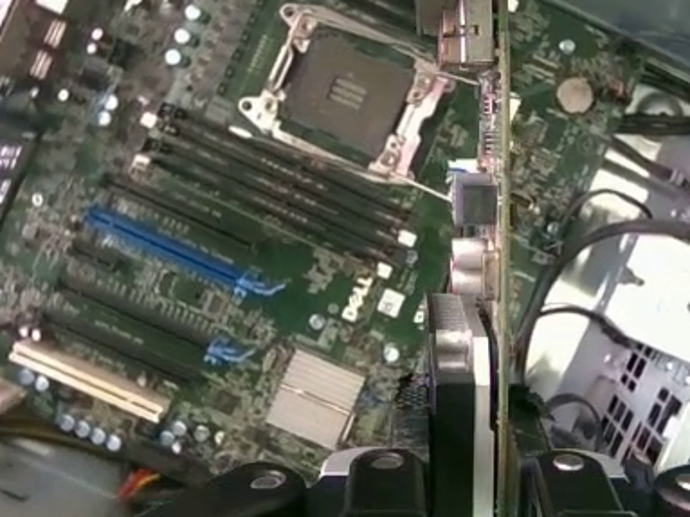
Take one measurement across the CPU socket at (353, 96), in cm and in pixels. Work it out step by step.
Physical span ≈ 8.6 cm
Opposite edges: (275, 65), (422, 124)
Apparent span = √((422 − 275)² + (124 − 65)²) = 158 px
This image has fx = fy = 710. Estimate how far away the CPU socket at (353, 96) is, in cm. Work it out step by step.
Distance from the camera = focal length × physical span ÷ apparent span = 710 × 8.6 ÷ 158 = 38.6 cm
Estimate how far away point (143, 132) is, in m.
0.383
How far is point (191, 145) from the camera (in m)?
0.382
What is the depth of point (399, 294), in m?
0.390
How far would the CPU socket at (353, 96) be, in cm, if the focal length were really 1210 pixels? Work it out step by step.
Distance from the camera = focal length × physical span ÷ apparent span = 1210 × 8.6 ÷ 158 = 65.9 cm
